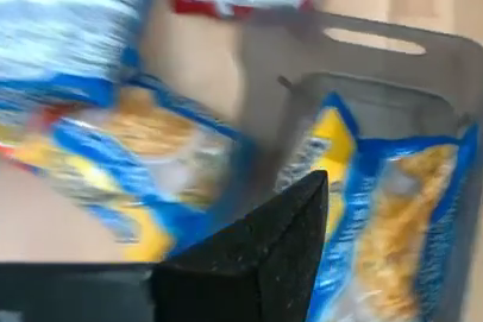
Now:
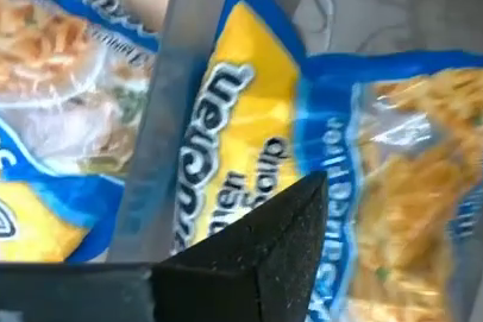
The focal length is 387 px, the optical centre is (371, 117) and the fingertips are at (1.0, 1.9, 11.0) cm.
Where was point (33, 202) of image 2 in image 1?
[150, 220]
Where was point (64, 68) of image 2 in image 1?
[177, 142]
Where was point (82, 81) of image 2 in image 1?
[185, 150]
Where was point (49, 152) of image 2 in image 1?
[164, 189]
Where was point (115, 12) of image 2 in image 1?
[205, 114]
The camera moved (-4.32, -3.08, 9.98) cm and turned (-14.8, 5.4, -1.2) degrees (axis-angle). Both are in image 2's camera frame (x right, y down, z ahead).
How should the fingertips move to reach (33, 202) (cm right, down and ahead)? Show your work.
Same point in image 1: (150, 220)
Lens distortion: small
With the camera's turn undone = (150, 220) rotated by (14.8, -5.4, 1.2) degrees = (106, 116)
Disparity in y = 116 - 202 = -86 px
Pixels from centre = 116 - 117 = -1 px
Depth = (focal length * move down - pixels from centre * move ahead) / disparity = (387 * (-3.08) - (-1) * 9.98) / (-86) = (-1191.96 - (-9.98)) / (-86) = -1181.98 / (-86) = 13.7 cm
Right of the camera = (x - centre x) * depth / focal length = (33 - 371) * 13.7 / 387 = -12.0 cm
Down from the camera = (y - centre y) * depth / focal length = (202 - 117) * 13.7 / 387 = 3.0 cm
From the fingertips = (right, down, depth) - fingertips = (-12.0, 3.0, 13.7) - (1.0, 1.9, 11.0) = (-13.0, 1.1, 2.7) cm
Between the fingers? no
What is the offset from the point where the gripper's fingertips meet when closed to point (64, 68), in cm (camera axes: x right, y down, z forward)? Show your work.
Same point in image 1: (177, 142)
Lens distortion: small
With the camera's turn undone = (177, 142) rotated by (14.8, -5.4, 1.2) degrees = (125, 35)
Disparity in x = 125 - 64 = 61 px
Pixels from centre = 125 - 371 = -246 px
Depth = (focal length * move right - pixels from centre * move ahead) / disparity = (387 * (-4.32) - (-246) * 9.98) / 61 = (-1671.84 - (-2455.08)) / 61 = 783.24 / 61 = 12.8 cm
Right of the camera ~ -10.3 cm
Down from the camera ~ -1.7 cm
From the fingertips = (right, down, depth) - fingertips = (-10.3, -1.7, 12.8) - (1.0, 1.9, 11.0) = (-11.3, -3.6, 1.8) cm
Between the fingers? no
